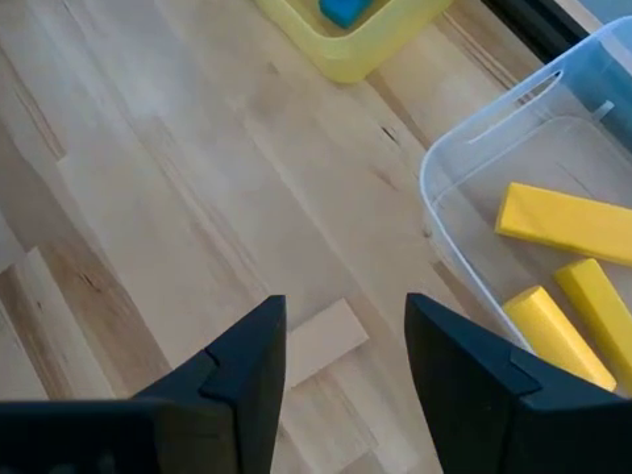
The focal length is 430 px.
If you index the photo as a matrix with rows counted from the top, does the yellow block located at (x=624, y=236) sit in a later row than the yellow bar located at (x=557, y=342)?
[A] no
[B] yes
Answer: A
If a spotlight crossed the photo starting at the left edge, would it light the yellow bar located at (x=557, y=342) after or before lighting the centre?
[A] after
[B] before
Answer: A
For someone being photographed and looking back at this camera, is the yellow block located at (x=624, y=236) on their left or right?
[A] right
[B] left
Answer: B
